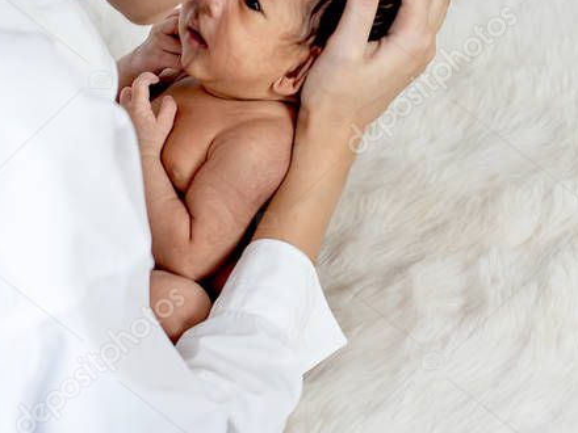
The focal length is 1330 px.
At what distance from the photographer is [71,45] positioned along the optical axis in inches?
33.5

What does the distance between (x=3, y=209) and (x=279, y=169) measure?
0.38 metres

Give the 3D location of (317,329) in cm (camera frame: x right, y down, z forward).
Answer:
(2, 8, 97)

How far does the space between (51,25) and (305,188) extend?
0.28 m

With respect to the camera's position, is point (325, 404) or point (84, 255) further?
point (325, 404)

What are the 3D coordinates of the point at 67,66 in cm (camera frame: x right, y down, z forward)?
(-13, -9, 79)

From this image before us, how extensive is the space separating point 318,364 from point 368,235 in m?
0.15

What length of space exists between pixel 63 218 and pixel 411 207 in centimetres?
44

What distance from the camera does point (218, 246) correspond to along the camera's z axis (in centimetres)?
108

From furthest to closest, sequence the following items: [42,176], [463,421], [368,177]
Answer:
[368,177]
[463,421]
[42,176]

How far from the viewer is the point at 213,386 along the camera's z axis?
0.87 metres

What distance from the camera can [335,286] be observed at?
1084 mm

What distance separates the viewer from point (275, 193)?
1076 millimetres

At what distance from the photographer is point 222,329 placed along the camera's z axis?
0.94 meters

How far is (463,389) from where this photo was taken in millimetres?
975

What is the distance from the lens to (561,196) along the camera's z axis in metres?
1.10

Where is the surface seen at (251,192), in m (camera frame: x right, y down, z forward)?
(-0.03, -0.02, 1.09)

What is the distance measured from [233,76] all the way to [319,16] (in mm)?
94

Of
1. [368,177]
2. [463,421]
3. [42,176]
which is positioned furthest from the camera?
[368,177]

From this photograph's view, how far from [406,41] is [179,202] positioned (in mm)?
226

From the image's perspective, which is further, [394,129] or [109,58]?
[394,129]

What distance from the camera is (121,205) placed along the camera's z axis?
79 centimetres

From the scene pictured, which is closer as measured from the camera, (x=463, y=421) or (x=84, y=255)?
(x=84, y=255)
